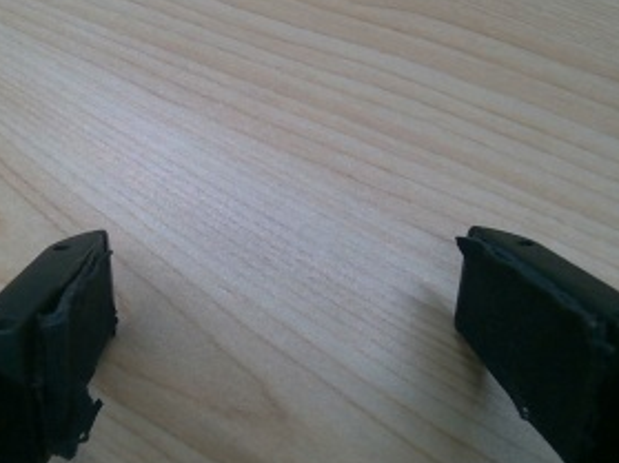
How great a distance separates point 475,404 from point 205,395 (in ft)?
0.20

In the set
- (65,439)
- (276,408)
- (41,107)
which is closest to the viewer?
(65,439)

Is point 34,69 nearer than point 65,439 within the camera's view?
No

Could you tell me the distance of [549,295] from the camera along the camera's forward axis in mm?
75

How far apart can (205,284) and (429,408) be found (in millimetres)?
59

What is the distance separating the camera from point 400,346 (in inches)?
4.65

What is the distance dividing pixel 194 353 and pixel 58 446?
0.151 feet

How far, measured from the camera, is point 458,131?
144 millimetres

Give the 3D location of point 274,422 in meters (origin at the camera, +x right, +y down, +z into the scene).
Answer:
(-0.008, 0.042, 0.108)

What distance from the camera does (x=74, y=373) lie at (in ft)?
0.22

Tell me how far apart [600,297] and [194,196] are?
90mm

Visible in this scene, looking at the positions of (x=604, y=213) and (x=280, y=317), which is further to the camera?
(x=604, y=213)

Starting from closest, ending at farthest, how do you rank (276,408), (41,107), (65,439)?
1. (65,439)
2. (276,408)
3. (41,107)

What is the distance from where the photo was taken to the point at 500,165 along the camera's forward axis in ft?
0.46

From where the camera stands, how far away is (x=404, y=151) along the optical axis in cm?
13.9

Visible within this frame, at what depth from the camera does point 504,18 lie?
6.48 inches

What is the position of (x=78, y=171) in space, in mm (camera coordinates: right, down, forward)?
(-62, -16, 122)

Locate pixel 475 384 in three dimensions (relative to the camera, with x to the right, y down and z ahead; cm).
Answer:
(3.8, 3.5, 11.7)

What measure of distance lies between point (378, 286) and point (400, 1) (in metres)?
0.10

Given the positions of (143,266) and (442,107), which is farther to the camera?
(442,107)

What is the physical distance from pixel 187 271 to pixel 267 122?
0.158 ft

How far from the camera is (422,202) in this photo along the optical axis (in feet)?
0.44

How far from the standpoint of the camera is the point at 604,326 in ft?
0.22
